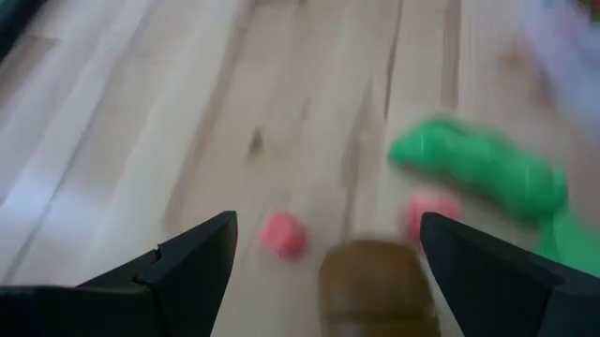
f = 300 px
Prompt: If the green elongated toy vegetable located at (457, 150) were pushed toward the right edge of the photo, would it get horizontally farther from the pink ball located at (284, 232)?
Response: yes

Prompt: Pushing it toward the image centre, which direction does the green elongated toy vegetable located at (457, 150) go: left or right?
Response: left

